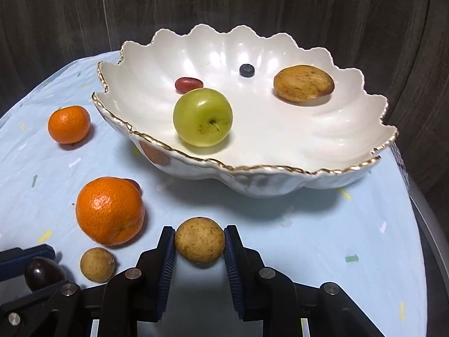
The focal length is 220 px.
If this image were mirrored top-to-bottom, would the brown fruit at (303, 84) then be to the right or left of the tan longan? right
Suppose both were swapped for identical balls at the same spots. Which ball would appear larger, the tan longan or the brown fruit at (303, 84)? the tan longan
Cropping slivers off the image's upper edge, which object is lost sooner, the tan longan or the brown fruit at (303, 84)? the brown fruit
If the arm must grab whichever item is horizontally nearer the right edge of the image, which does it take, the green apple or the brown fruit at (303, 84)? the brown fruit
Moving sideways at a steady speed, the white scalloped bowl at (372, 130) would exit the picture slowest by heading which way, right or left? left
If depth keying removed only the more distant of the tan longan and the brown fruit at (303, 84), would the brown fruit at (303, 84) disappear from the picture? yes
